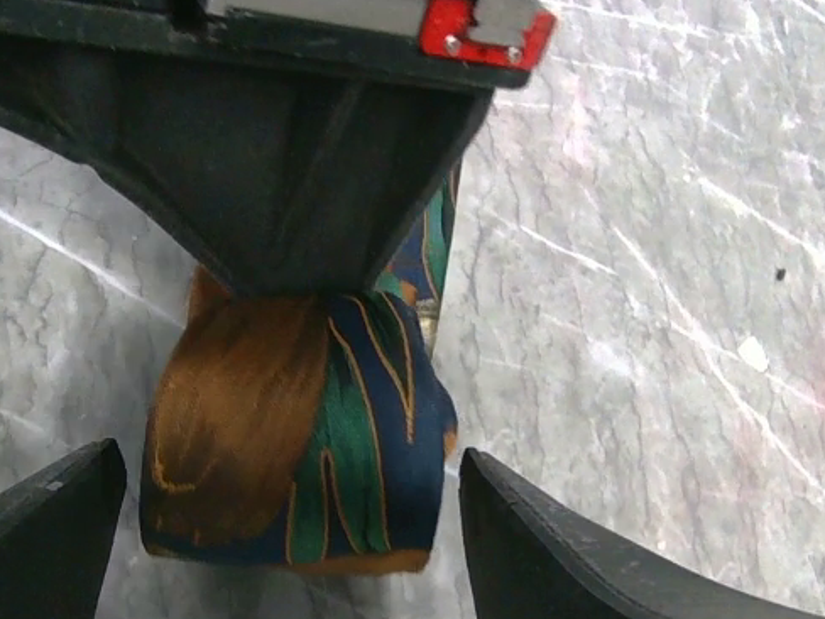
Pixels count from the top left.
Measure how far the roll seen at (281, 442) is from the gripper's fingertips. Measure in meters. 0.024m
